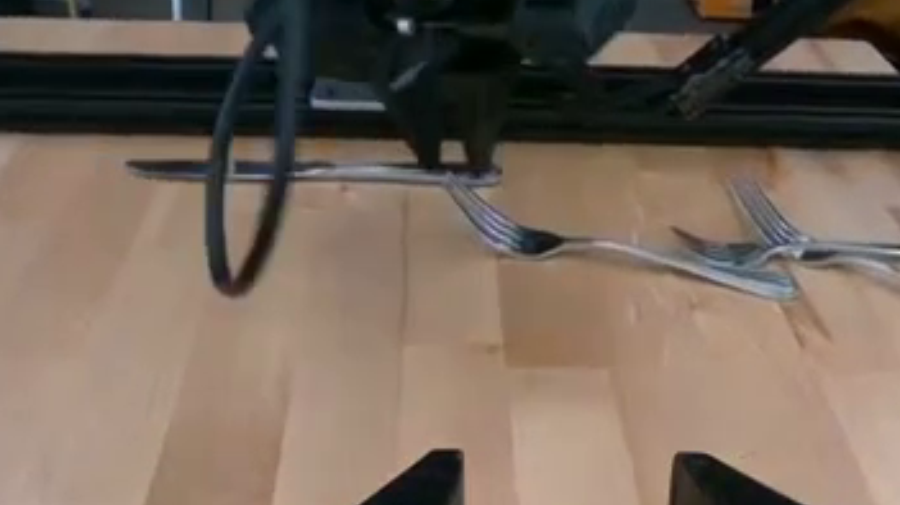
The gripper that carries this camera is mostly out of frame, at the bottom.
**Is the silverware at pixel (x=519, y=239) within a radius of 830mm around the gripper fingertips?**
yep

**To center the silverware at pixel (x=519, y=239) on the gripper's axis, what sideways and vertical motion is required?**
16mm to the right; 41mm down

